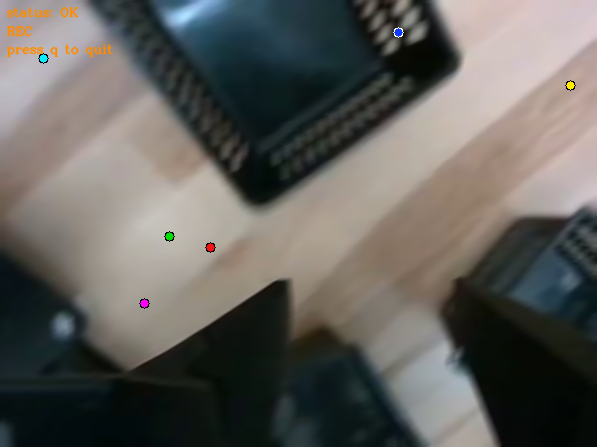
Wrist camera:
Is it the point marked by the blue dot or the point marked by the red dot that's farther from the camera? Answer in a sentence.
Of the pair the point marked by the blue dot and the point marked by the red dot, the one farther out is the point marked by the red dot.
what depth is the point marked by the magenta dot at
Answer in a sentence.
In camera coordinates, the point marked by the magenta dot has a depth of 9.3 inches.
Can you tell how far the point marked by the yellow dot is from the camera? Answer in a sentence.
The distance between the lens and the point marked by the yellow dot is 9.3 inches.
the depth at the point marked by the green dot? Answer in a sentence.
From the viewpoint of this photo, the point marked by the green dot is 9.0 inches away.
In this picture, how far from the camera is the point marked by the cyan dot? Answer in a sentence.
The point marked by the cyan dot is at a depth of 7.8 inches.
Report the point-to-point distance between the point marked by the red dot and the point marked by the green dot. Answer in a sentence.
The 3D distance between the point marked by the red dot and the point marked by the green dot comes to 0.9 inches.
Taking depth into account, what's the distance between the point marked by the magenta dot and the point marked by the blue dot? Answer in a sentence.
From the point marked by the magenta dot to the point marked by the blue dot it is 7.8 inches.
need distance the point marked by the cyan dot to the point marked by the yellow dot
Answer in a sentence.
The distance of the point marked by the cyan dot from the point marked by the yellow dot is about 11.4 inches.
